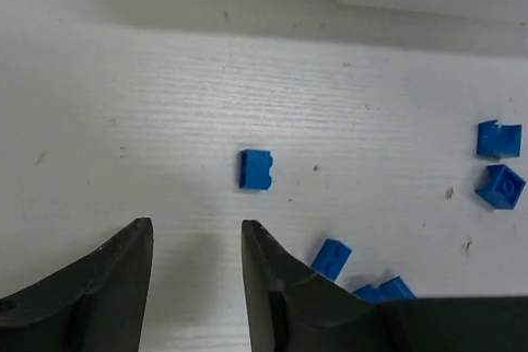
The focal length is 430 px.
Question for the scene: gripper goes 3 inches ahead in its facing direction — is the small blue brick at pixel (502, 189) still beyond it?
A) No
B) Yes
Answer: A) No
